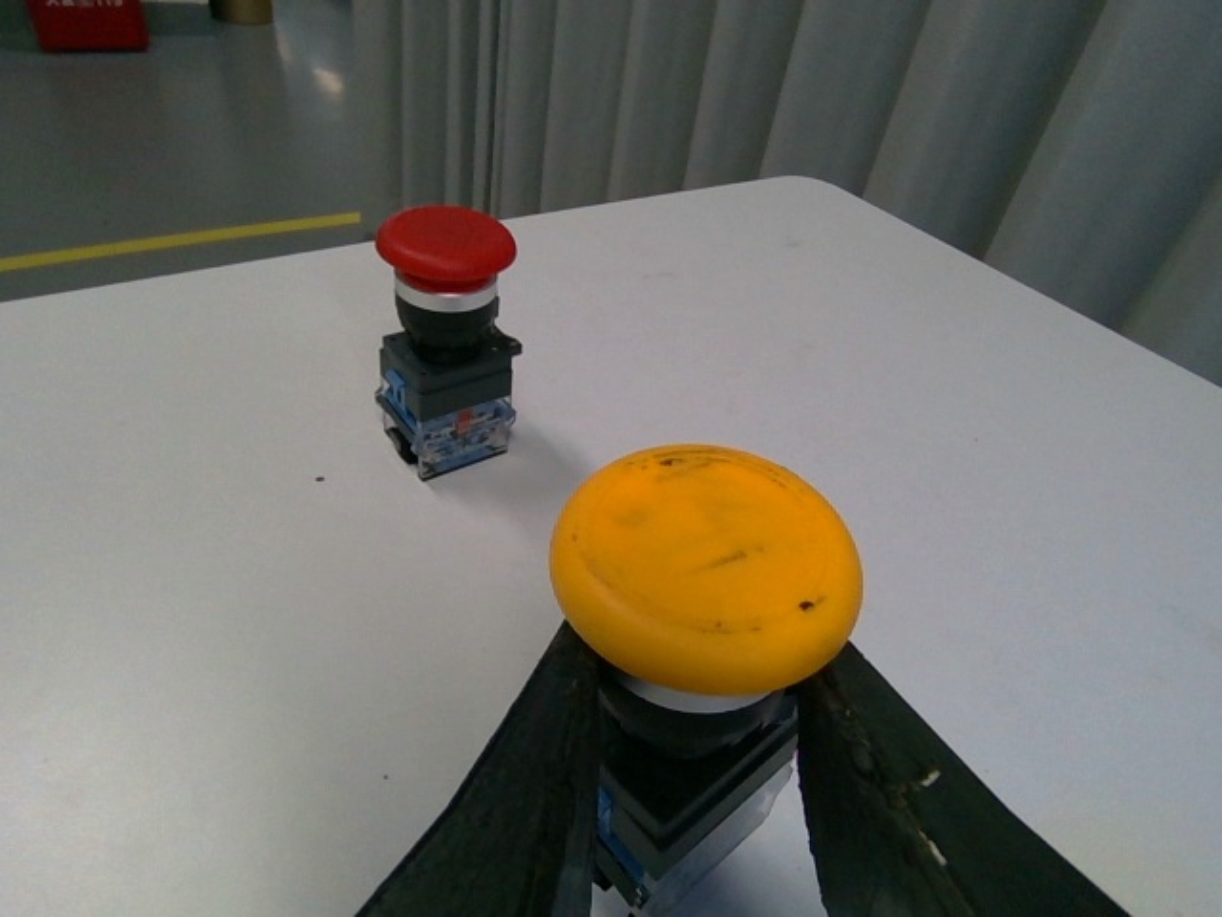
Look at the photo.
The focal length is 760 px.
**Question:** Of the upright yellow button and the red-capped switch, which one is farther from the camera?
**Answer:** The red-capped switch.

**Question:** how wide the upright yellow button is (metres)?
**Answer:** ~0.04 metres.

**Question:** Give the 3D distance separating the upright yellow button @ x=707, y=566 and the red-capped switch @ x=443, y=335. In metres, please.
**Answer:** ~0.16 metres.

